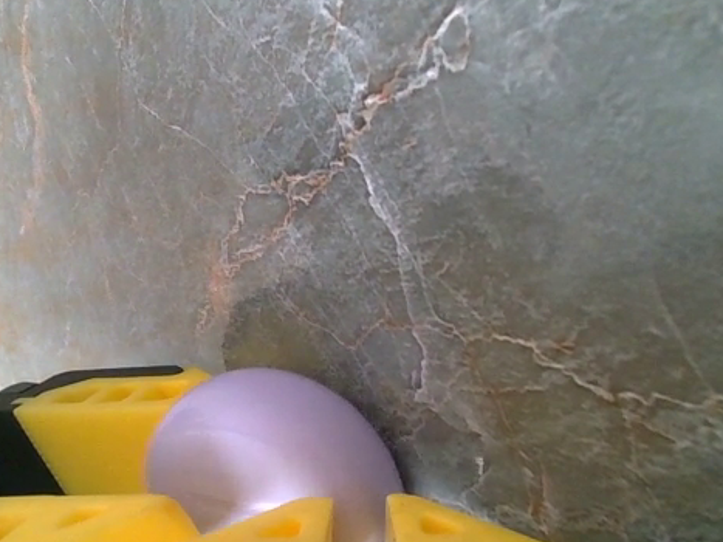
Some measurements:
The extra depth of the spot at (x=92, y=48) over the spot at (x=556, y=465) is 69 mm.
The estimated depth of the spot at (x=596, y=485) from the camera is 74 mm.
The image puts the spot at (x=414, y=65) at a depth of 75 mm.
The spot at (x=435, y=308) has a depth from the camera of 86 mm.
The depth of the spot at (x=231, y=511) is 99 mm.
From the lens, the spot at (x=601, y=188) is about 62 mm away.
The 3D distance between the spot at (x=92, y=48) and the spot at (x=231, y=511) comes to 114 mm.
